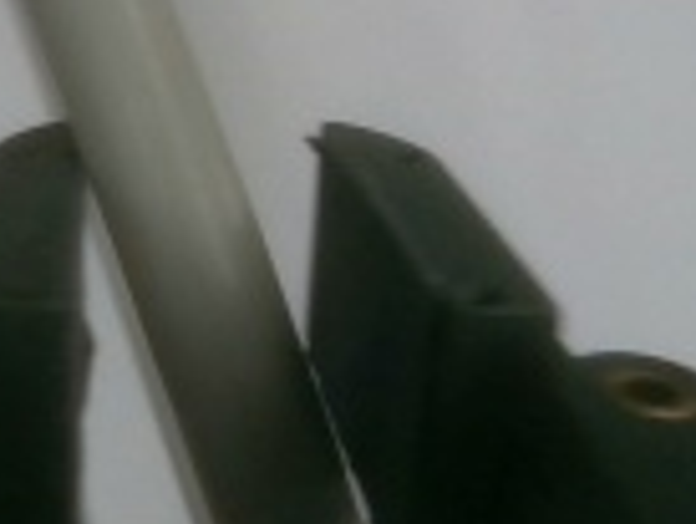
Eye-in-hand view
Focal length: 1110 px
Pixel [332, 73] has a depth from the camera of 253 millimetres.
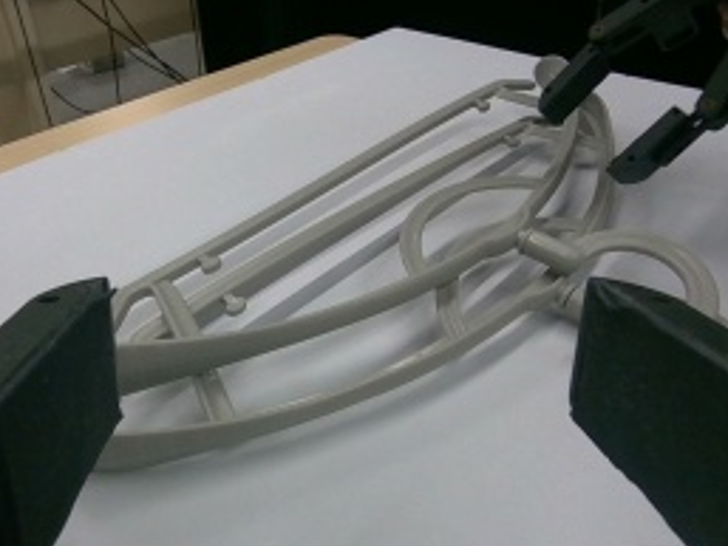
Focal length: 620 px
Pixel [24, 386] has a depth from the camera of 66 millimetres.
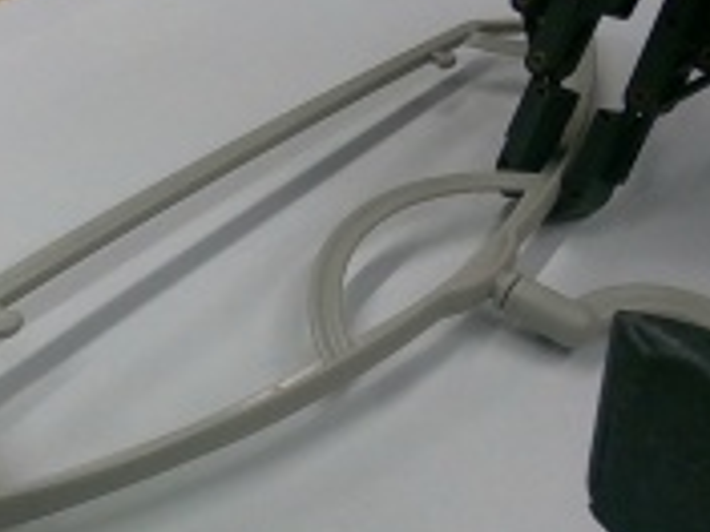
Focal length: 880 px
Pixel [643, 405] has a depth from the camera of 98 millimetres.
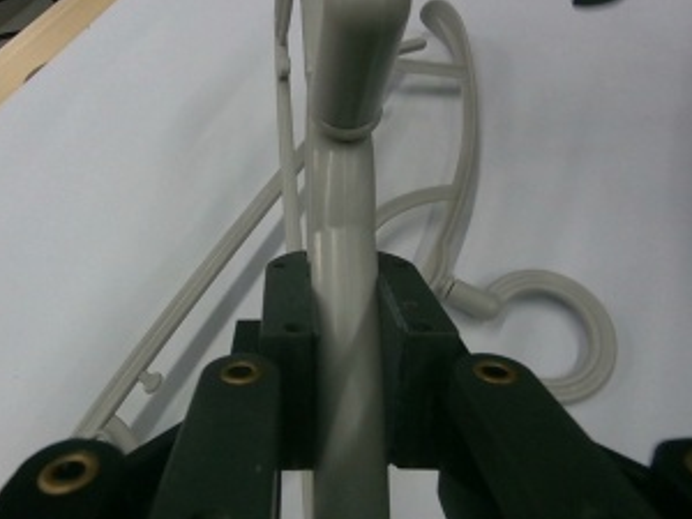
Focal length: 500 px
Pixel [358, 400] has a depth from the camera of 87 millimetres.
